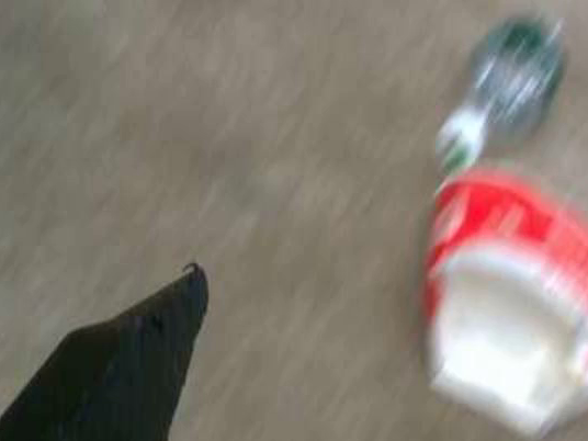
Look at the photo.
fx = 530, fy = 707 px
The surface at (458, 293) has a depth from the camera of 29.5 centimetres.
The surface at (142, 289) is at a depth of 32.4 centimetres.
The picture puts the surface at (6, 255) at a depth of 33.7 centimetres.
